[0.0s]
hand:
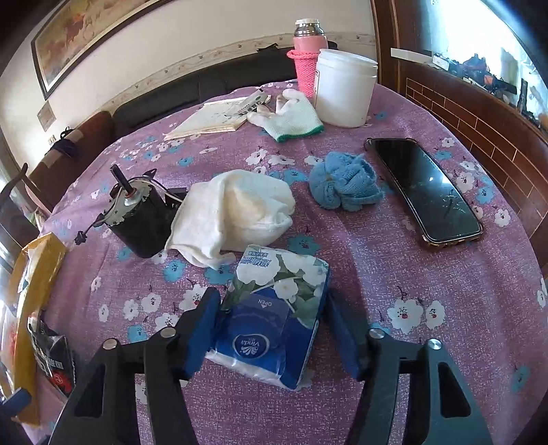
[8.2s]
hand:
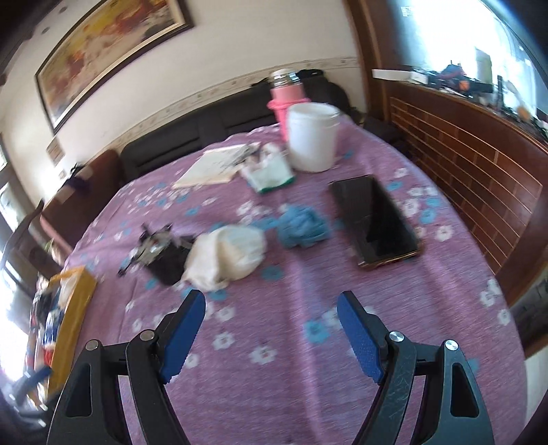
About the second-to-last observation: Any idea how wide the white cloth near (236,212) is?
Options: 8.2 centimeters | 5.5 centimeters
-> 5.5 centimeters
